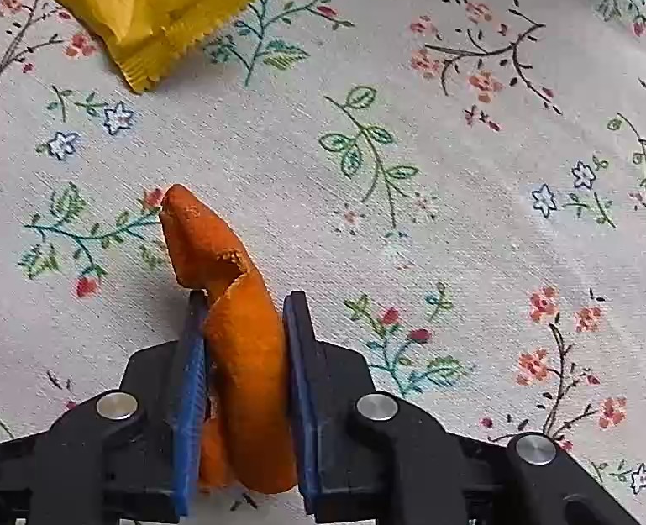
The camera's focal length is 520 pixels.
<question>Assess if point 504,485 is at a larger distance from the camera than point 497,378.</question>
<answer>no</answer>
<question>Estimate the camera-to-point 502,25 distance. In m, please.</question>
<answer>Roughly 0.154 metres.</answer>
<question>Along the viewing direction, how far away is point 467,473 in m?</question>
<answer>It's 0.077 metres away.</answer>
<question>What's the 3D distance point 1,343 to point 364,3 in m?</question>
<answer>Around 0.148 metres, point to point.</answer>
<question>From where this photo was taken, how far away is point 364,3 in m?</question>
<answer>The depth is 0.148 metres.</answer>
